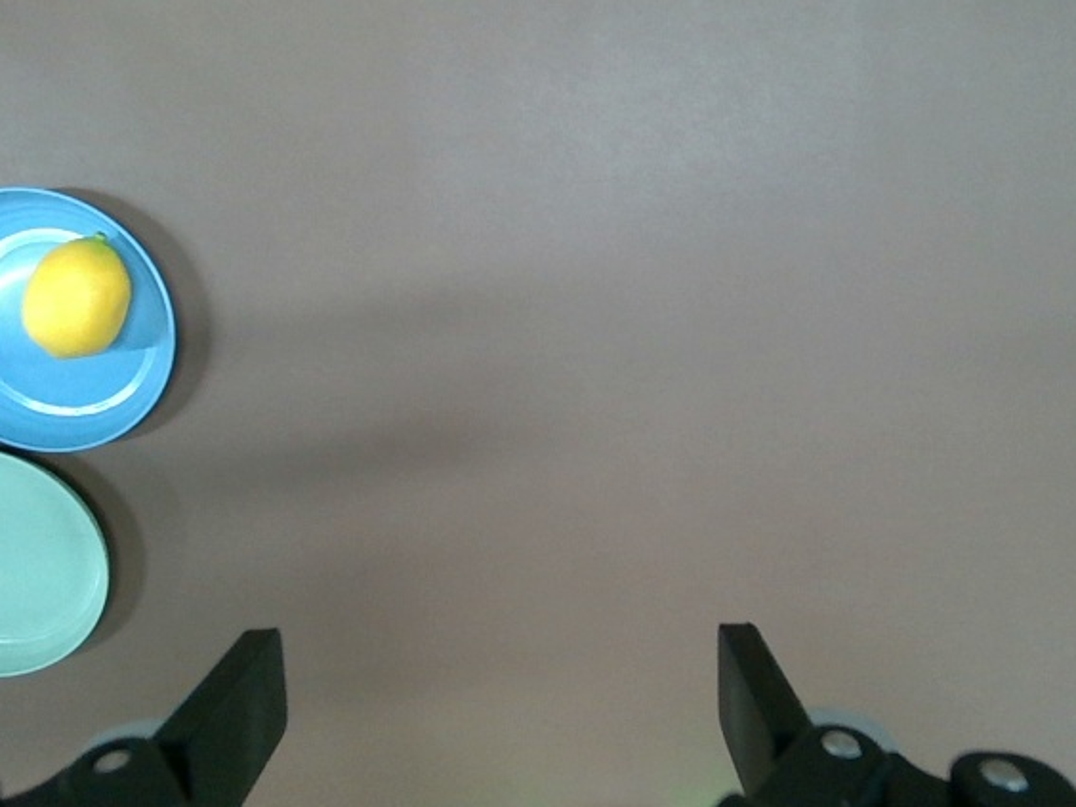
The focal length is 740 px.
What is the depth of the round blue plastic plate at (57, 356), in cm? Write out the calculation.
Physical size ≈ 20.2 cm
Edge pixels: (57, 191), (57, 451)
Size in pixels = 451 − 191 = 260 px
Depth = focal length × physical size / size in pixels = 740 × 20.2 / 260 = 57.5 cm
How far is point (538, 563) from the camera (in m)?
0.630
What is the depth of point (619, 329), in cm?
58.5
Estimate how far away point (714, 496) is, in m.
0.619
